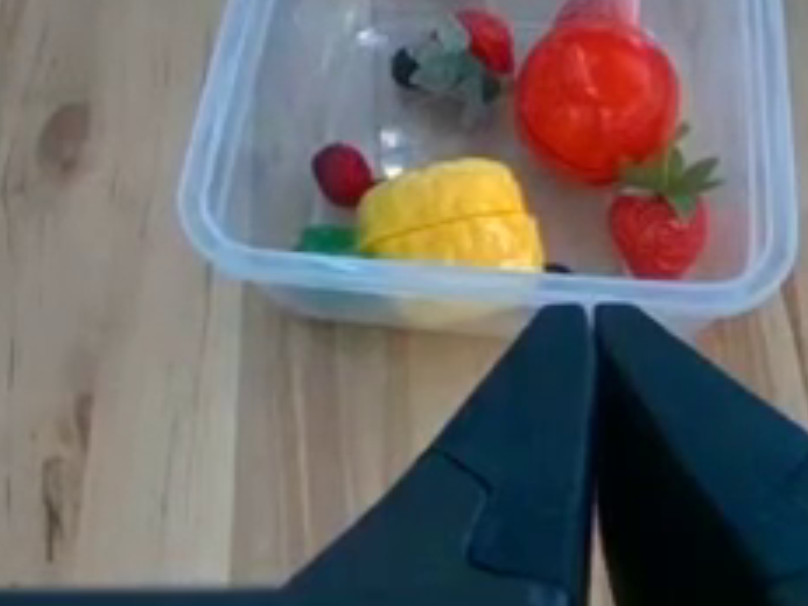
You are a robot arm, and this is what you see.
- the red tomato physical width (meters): 0.054
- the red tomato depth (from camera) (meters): 0.364
